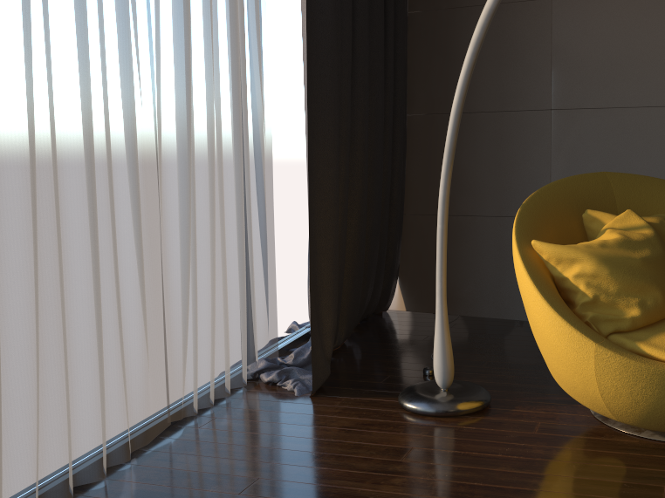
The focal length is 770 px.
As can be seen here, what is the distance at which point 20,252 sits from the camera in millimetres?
2336

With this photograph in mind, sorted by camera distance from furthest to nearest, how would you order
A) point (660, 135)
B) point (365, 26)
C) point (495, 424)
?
1. point (660, 135)
2. point (365, 26)
3. point (495, 424)

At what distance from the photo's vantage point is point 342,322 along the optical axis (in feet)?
14.4

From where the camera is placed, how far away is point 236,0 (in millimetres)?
3535

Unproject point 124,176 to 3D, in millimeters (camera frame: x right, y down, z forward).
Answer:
(-709, -251, 2807)

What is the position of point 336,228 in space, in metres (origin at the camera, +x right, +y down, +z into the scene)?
(0.02, -0.10, 3.75)

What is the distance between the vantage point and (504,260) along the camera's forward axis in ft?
16.6

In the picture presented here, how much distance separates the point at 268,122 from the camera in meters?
4.00

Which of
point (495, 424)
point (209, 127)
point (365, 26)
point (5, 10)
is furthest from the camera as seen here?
point (365, 26)

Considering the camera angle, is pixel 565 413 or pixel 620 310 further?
pixel 565 413

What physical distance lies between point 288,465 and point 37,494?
2.54ft

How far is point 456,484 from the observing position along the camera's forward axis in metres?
2.48

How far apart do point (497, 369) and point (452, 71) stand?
222 cm

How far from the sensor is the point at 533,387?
11.5ft

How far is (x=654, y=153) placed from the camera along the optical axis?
4539 millimetres

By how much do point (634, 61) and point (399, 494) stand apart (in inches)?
130

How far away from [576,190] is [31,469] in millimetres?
2357

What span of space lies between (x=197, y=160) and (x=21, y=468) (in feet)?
4.72

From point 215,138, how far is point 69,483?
1560 mm

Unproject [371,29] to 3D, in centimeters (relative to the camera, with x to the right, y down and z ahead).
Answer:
(23, -128, 448)

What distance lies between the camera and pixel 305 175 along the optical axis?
4.74 m

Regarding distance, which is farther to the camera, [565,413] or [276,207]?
[276,207]

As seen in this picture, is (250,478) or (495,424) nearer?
(250,478)
